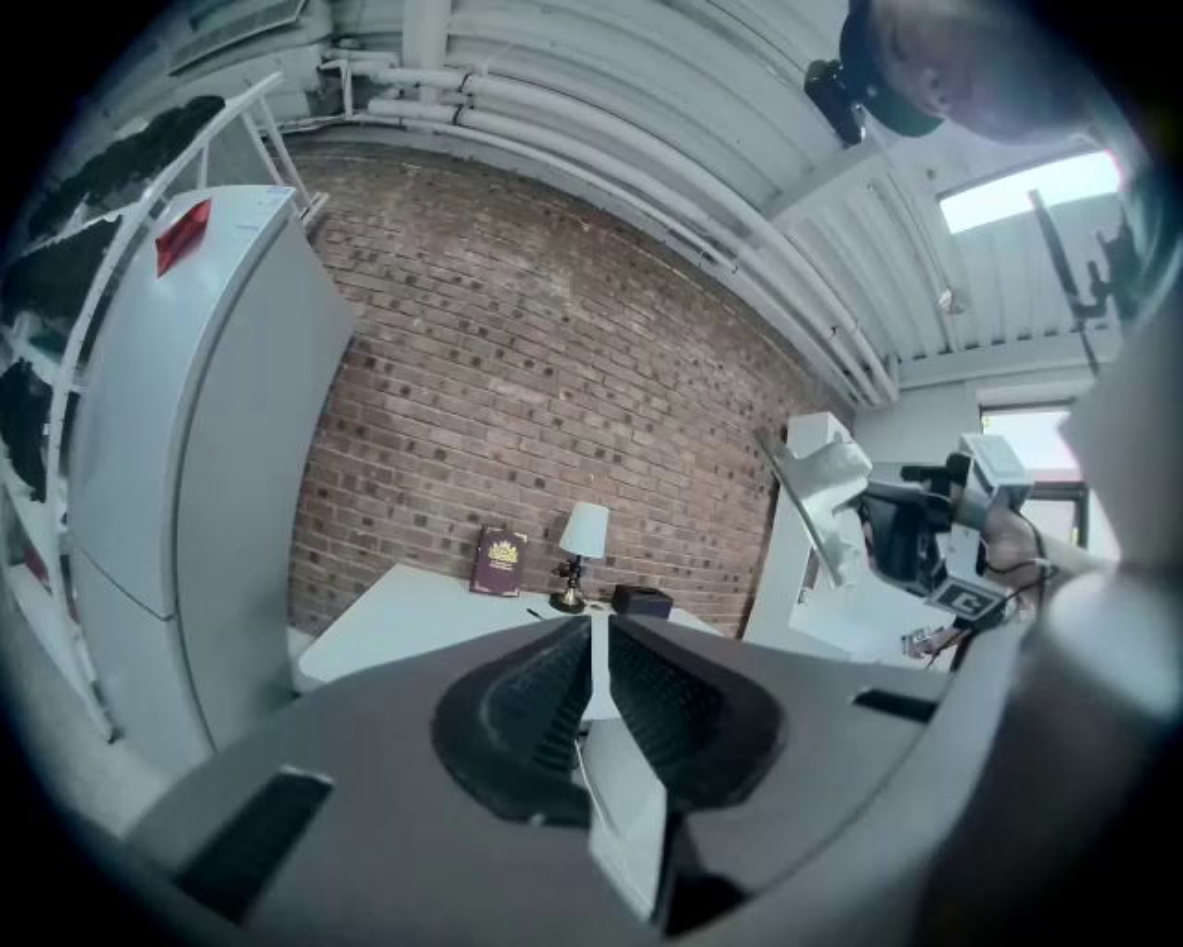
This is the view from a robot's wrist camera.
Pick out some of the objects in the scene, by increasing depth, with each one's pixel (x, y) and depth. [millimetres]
1. dark red book: [498, 566], 855 mm
2. table lamp: [585, 531], 905 mm
3. black box: [627, 598], 959 mm

